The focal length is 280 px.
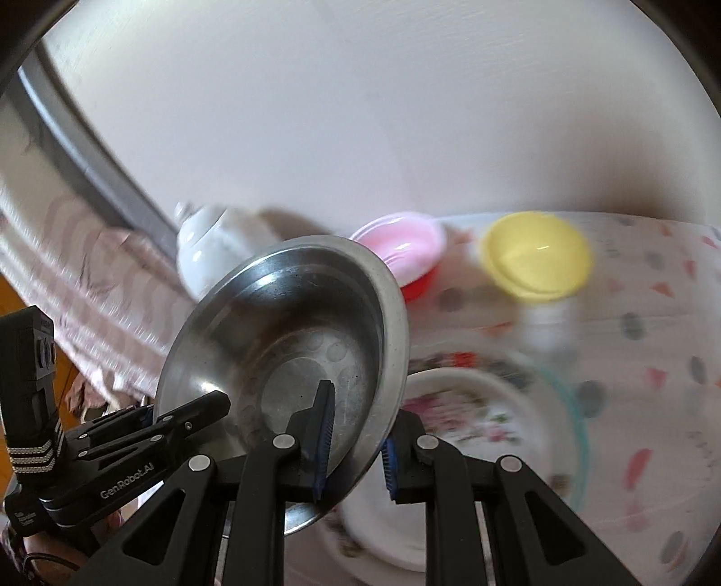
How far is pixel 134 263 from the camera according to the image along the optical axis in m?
0.445

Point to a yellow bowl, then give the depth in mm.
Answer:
(536, 257), 220 mm

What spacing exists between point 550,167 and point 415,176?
160 millimetres

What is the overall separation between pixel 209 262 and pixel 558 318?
38.0 centimetres

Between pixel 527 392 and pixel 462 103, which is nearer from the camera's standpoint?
pixel 527 392

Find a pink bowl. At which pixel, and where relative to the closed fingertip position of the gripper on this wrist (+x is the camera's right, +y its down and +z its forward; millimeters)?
(401, 244), offset (45, -106, 140)

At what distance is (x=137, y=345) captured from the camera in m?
0.535

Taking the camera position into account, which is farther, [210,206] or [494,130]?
[210,206]

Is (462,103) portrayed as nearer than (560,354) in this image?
No

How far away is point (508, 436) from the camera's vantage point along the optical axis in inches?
6.09

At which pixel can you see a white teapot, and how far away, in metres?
[203,257], 0.308 metres

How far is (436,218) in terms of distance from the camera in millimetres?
316

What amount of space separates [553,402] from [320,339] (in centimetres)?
17.3

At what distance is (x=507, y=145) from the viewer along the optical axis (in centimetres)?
21.6

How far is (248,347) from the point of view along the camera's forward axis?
172mm

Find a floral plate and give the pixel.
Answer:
[473, 406]

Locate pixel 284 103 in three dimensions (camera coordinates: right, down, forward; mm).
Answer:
(-75, -220, 223)

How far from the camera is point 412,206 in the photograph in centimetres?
31.4

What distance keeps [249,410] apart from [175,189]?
0.391m

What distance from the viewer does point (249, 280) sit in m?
0.172

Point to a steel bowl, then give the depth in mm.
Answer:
[289, 343], 172 mm

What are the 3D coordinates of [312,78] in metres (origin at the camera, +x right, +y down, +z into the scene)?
(-0.042, -0.230, 0.196)
